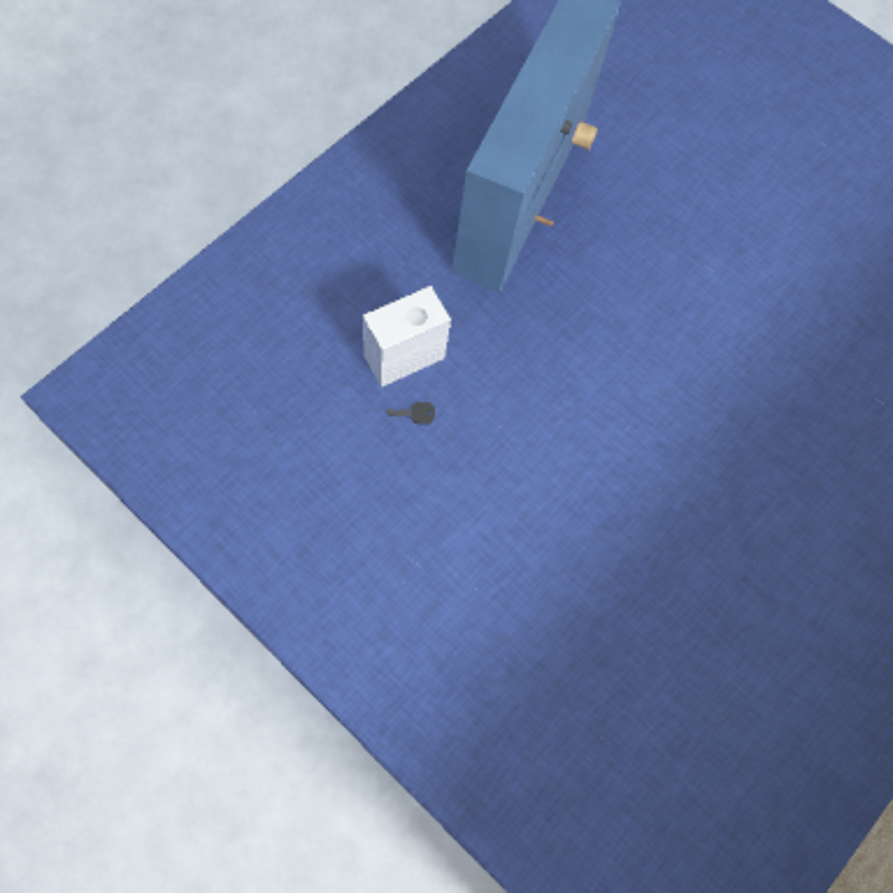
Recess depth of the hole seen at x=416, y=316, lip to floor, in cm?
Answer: Approximately 0.6 centimeters
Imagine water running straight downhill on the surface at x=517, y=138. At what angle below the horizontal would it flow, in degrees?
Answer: Approximately 0°
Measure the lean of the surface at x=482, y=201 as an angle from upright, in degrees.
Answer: Approximately 0°
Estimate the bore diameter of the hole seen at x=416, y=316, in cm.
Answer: Approximately 1.7 centimeters
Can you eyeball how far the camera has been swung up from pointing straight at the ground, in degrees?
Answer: Approximately 21°
